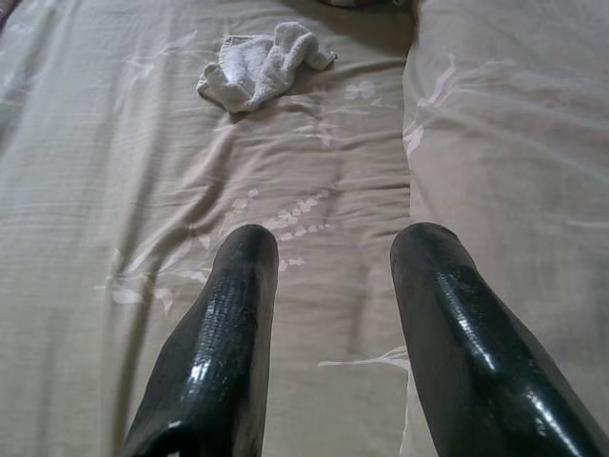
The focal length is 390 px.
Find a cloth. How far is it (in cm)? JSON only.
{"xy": [262, 66], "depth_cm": 54.8}
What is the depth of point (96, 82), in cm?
58.5
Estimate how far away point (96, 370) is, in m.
0.346
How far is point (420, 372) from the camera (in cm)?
8.3
